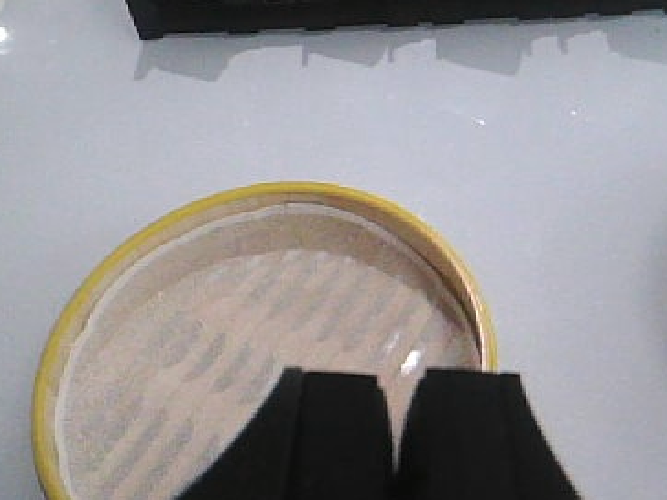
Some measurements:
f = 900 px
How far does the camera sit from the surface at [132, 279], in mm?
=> Approx. 496 millimeters
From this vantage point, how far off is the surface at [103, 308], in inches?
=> Approx. 19.2 inches
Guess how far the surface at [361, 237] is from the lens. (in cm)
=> Approx. 49.8 centimeters
